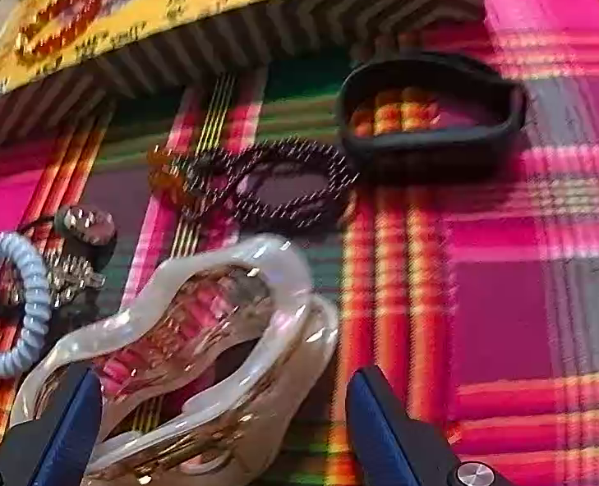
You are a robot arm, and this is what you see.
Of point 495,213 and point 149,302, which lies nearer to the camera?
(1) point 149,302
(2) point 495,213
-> (1)
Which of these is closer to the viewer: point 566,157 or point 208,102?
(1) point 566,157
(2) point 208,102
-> (1)
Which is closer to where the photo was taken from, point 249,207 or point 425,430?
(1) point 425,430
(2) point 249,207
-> (1)
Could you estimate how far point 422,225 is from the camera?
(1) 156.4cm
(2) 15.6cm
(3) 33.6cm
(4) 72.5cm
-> (2)
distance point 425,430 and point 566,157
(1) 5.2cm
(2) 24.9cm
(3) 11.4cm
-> (3)
